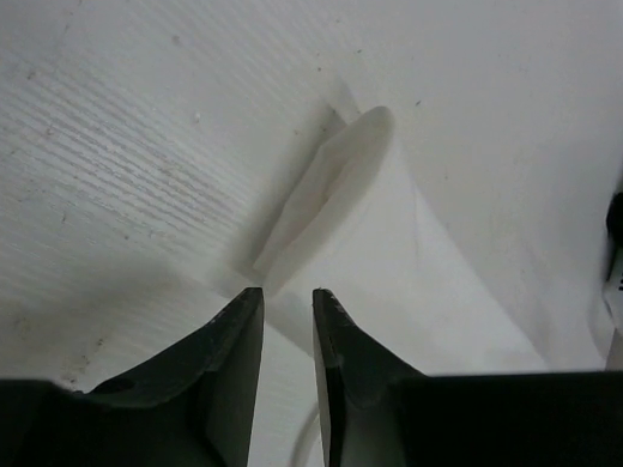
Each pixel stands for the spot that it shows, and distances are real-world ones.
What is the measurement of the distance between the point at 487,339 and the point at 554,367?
0.227 metres

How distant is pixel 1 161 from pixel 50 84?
24 mm

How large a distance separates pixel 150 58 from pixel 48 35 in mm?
29

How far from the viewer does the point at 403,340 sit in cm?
26.8

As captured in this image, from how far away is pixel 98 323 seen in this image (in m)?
0.141

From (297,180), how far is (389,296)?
0.091 metres

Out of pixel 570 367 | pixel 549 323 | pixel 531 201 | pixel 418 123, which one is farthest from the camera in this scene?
pixel 570 367

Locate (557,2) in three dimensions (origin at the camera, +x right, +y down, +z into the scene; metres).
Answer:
(0.200, -0.187, 0.386)

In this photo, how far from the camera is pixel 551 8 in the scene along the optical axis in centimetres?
37.7

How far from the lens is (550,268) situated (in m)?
0.465

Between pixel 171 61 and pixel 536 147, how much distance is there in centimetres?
33.7

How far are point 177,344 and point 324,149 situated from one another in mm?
127

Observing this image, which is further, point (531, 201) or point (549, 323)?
point (549, 323)

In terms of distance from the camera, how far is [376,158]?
20.2 cm

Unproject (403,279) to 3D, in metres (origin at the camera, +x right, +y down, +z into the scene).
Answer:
(0.050, 0.025, 0.256)

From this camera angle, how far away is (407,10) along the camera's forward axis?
0.237m

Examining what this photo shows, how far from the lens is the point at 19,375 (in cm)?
12.6

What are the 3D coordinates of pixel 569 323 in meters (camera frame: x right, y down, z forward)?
(0.303, 0.106, 0.548)

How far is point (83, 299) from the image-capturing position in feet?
0.448

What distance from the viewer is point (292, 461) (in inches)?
8.49

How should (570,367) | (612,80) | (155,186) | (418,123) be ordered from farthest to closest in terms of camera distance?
(570,367), (612,80), (418,123), (155,186)

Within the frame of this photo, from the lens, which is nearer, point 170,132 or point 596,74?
point 170,132

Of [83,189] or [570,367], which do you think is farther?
[570,367]
